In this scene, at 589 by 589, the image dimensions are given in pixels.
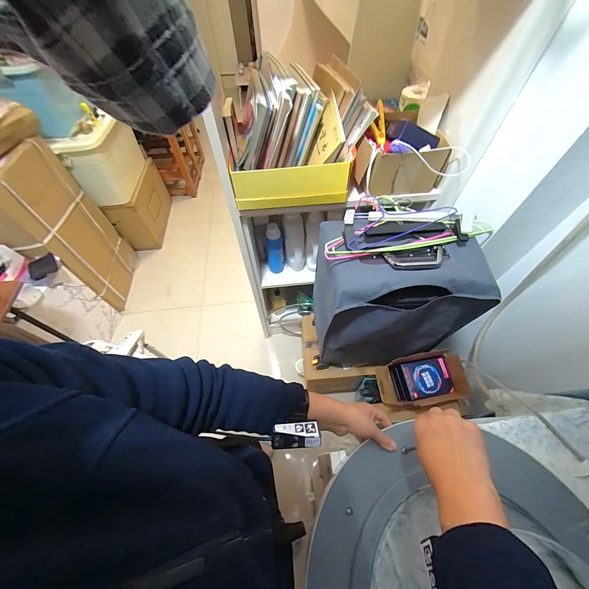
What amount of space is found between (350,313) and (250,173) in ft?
1.39

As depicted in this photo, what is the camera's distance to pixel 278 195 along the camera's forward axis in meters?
0.69

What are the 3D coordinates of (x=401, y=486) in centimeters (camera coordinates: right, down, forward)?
(17.1, 30.7, 40.9)

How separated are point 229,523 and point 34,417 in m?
0.17

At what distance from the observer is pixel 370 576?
0.35m

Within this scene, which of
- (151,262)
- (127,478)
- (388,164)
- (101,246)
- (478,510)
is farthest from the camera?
(151,262)

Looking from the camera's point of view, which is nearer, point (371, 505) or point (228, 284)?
point (371, 505)

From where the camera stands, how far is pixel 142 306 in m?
1.57

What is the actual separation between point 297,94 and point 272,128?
91 mm

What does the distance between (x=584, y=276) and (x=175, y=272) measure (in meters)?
1.91

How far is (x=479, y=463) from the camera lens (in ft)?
0.88

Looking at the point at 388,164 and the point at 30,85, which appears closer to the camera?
the point at 388,164

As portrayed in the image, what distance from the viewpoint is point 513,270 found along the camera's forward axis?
2.575 ft

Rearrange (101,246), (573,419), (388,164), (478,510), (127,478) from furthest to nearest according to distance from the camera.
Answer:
1. (101,246)
2. (388,164)
3. (573,419)
4. (478,510)
5. (127,478)

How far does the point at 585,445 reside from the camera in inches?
18.36

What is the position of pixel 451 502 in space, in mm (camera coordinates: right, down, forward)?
(158, 209, 257)

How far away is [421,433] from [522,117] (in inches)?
28.50

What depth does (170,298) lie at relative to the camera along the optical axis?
161.7cm

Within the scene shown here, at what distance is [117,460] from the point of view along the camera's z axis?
190mm

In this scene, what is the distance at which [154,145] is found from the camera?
1.96 m

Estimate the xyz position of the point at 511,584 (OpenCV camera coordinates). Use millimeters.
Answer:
(155, 207, 182)

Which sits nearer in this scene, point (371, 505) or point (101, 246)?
point (371, 505)

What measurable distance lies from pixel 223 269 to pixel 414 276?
1415 mm
